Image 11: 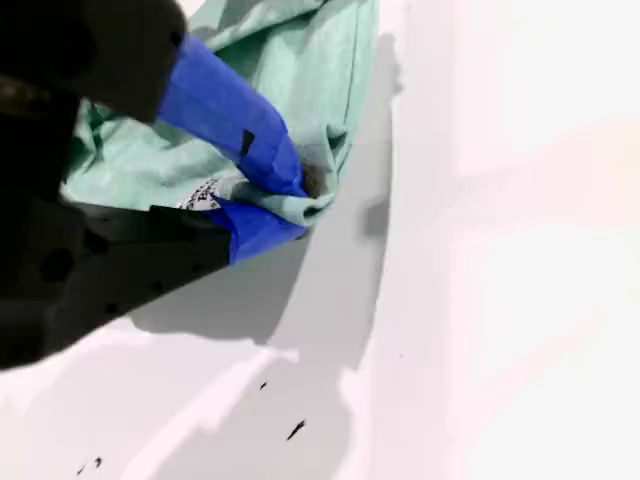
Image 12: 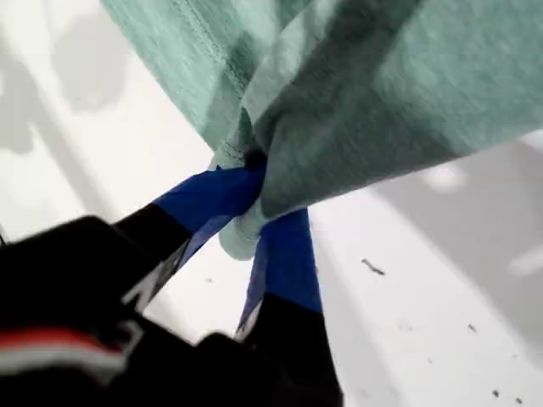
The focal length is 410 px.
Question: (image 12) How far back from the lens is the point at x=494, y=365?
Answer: It's roughly 17.0 cm from the lens.

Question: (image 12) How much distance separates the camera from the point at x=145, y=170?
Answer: Somewhere near 25.8 cm.

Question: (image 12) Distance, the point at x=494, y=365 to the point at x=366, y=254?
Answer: Close to 6.7 cm.

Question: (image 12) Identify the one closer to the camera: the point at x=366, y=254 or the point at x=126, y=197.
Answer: That's the point at x=366, y=254.

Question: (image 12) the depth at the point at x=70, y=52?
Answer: Estimated at 25.6 cm.

